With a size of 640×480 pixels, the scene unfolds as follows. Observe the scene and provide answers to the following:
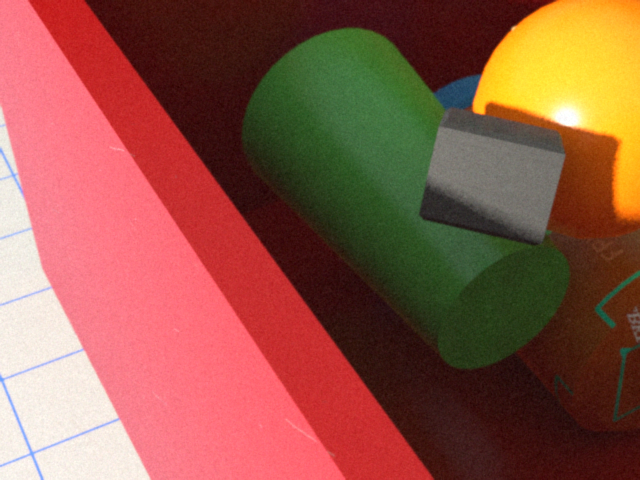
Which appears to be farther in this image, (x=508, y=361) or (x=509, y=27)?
(x=509, y=27)

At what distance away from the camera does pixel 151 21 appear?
0.400 meters

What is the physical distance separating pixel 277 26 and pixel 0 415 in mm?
174

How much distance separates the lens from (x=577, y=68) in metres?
0.299

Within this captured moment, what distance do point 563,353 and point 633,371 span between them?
22 millimetres

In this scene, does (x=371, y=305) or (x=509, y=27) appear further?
(x=509, y=27)

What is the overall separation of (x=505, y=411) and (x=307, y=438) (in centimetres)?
21.9

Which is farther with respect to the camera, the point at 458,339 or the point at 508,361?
the point at 508,361

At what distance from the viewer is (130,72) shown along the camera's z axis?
0.879 feet

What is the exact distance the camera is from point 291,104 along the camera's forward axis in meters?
0.377

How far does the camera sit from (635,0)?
0.312 meters

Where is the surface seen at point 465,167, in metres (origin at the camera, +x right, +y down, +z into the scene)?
(0.035, -0.018, 0.279)

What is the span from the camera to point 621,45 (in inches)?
11.76

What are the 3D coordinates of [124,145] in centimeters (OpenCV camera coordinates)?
(-4.2, -2.0, 24.8)

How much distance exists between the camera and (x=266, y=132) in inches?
15.15

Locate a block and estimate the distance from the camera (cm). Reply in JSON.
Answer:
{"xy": [493, 176], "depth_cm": 27.8}

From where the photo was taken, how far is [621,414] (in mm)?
376

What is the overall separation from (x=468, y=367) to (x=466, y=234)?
46 mm
